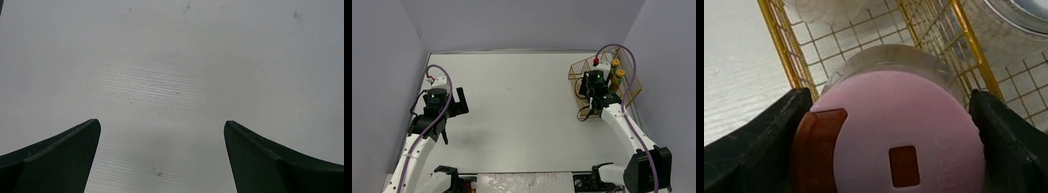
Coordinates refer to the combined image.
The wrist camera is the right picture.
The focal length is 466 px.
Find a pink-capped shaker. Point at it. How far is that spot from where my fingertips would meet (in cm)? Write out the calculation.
Where the fingertips would meet: pixel (889, 99), depth ≈ 14.9 cm
Pink-capped shaker: pixel (891, 168), depth ≈ 10.6 cm
Ahead = object depth - fingertip depth = 10.6 - 14.9 = -4.3 cm
Right of the fingertips ≈ 0.0 cm
Down from the fingertips ≈ 1.0 cm
Distance = √(ahead² + right² + down²) = √((-4.3)² + 0.0² + 1.0²) = 4.4 cm
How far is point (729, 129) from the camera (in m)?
0.307
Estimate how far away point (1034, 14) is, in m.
0.136
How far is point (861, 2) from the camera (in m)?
0.261
